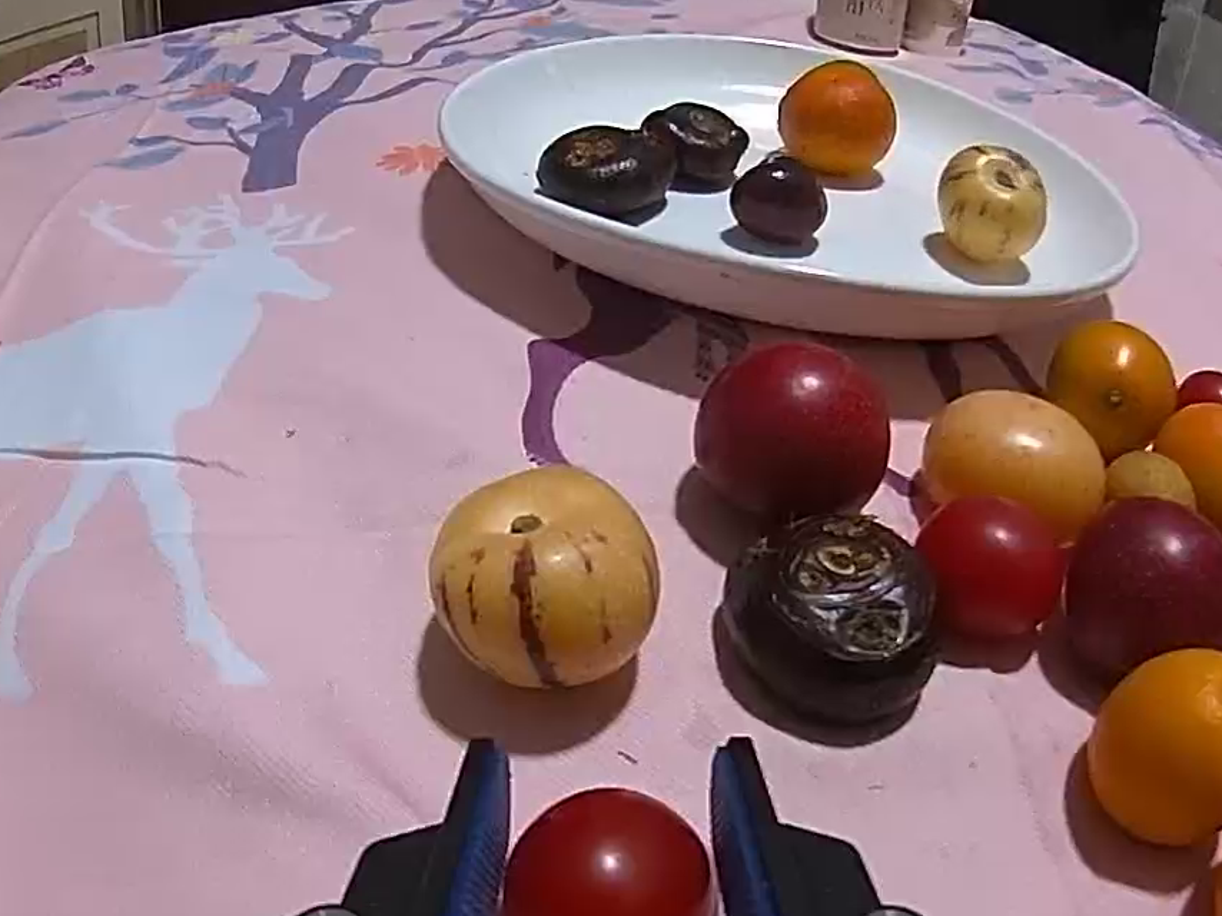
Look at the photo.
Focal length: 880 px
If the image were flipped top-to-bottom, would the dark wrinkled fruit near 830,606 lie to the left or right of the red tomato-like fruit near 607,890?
right
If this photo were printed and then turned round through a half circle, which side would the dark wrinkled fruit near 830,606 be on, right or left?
left
